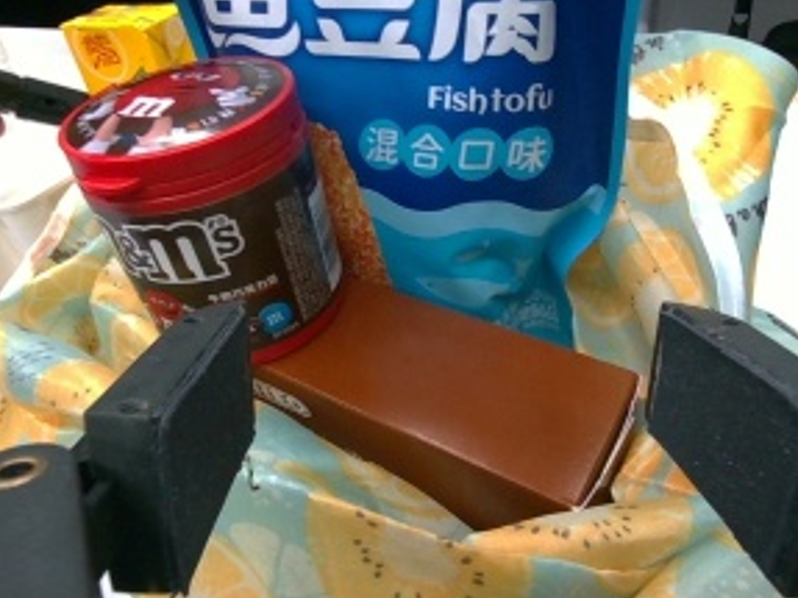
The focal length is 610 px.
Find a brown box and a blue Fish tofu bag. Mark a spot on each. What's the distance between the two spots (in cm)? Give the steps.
Brown box: at (462, 396), depth ≈ 16.9 cm
Blue Fish tofu bag: at (421, 93), depth ≈ 17.6 cm
Offset across the image ≈ 8.8 cm
Depth offset = 17.6 − 16.9 = 0.7 cm
Straight-line distance = √(offset across the image² + depth offset²) = √(8.8² + 0.7²) = 8.8 cm
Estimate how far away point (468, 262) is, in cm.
20.2
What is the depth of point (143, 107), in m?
0.156
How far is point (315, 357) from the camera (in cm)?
18.6
